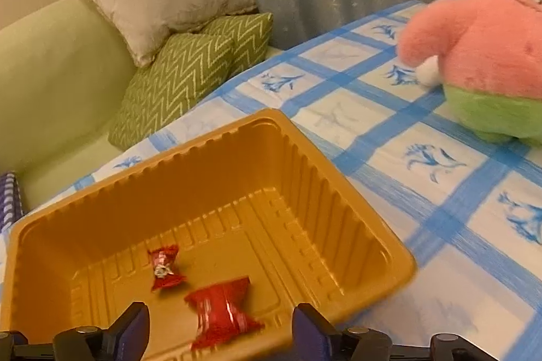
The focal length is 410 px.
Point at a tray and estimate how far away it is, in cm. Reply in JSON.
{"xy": [250, 199], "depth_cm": 38.1}
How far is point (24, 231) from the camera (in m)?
0.348
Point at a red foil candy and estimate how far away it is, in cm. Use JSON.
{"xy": [162, 259], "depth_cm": 32.9}
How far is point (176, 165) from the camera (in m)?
0.358
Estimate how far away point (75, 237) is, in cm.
36.6
